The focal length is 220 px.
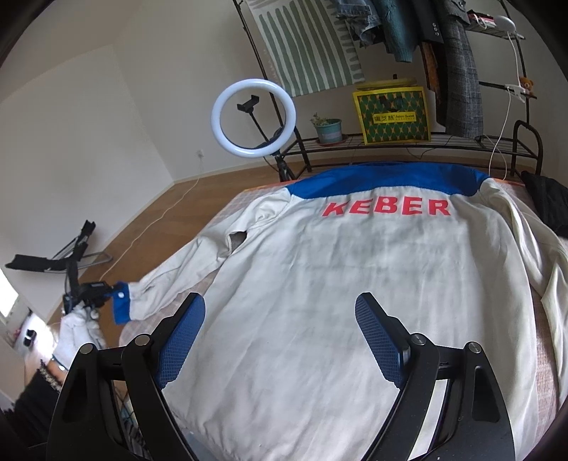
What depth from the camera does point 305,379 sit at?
213 millimetres

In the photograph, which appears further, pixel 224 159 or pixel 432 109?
pixel 224 159

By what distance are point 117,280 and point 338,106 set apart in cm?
180.6

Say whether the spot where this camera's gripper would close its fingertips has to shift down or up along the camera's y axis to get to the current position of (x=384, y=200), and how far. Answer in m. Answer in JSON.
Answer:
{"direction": "up", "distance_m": 0.108}

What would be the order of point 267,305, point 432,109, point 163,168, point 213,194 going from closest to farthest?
point 267,305
point 432,109
point 213,194
point 163,168

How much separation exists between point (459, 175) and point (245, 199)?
0.632m

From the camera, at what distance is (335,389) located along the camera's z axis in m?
0.185

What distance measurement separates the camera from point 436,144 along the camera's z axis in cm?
76.0

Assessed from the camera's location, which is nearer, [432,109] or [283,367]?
[283,367]

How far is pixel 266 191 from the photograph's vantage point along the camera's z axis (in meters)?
0.701

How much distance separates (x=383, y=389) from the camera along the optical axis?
161 mm

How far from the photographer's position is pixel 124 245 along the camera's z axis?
1626 mm

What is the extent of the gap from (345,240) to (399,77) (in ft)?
3.242

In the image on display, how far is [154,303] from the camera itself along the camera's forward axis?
0.448m

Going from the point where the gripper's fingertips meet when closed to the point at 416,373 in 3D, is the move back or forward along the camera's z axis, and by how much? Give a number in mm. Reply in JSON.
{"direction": "back", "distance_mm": 76}

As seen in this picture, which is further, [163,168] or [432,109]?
[163,168]

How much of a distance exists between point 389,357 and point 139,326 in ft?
1.743

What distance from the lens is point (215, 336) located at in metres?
0.318

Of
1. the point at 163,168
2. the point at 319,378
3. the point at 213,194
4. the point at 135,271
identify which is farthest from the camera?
the point at 163,168

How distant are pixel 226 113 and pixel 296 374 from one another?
1840mm

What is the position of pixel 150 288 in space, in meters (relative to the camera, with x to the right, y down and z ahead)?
(-0.333, 0.137, 0.480)

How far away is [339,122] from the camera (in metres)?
0.995

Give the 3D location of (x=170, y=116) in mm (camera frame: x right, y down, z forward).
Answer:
(-1117, -1216, 1799)

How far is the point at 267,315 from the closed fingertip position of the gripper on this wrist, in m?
0.210

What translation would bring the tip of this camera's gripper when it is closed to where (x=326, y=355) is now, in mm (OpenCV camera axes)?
(54, 106, 95)

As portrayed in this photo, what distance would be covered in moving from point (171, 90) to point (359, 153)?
181.5 centimetres

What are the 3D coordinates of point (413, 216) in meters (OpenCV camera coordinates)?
(0.242, -0.034, 0.341)
